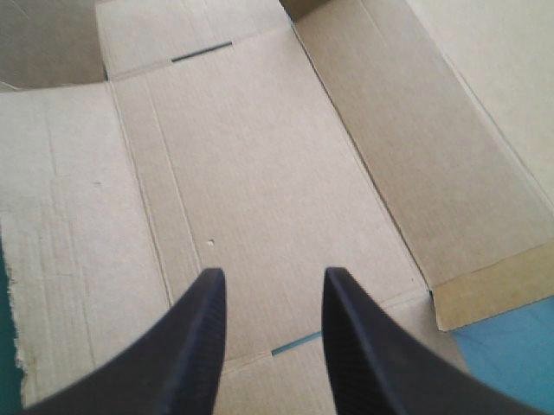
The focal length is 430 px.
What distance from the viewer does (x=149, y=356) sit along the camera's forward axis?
0.075 metres

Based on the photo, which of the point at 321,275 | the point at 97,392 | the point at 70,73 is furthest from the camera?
the point at 70,73

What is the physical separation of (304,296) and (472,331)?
114 mm

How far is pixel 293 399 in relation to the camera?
0.930 ft

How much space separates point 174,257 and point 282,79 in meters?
0.183

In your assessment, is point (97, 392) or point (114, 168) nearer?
point (97, 392)

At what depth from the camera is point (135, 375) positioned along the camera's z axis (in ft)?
0.225

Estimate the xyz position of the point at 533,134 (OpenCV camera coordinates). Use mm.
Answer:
(202, -40, 336)

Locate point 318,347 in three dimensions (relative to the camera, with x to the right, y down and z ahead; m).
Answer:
(0.030, 0.111, 0.294)

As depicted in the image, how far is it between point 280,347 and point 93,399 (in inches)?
9.88

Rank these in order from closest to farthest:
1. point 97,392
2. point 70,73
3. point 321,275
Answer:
point 97,392
point 321,275
point 70,73

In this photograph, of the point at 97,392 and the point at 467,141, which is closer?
the point at 97,392

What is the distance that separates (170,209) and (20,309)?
5.08 inches

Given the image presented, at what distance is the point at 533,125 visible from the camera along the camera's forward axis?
339 millimetres

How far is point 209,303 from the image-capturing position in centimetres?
9.4

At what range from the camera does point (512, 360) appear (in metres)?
0.283

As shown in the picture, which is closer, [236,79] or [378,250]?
[378,250]

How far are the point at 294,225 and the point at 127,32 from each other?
259 millimetres

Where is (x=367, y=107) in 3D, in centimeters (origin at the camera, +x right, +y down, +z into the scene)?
(8.1, -6.8, 36.8)

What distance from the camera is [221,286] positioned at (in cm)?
10.7

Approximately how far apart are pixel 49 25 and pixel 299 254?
28.6cm

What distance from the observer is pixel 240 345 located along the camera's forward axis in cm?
29.9

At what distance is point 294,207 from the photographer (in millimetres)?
336
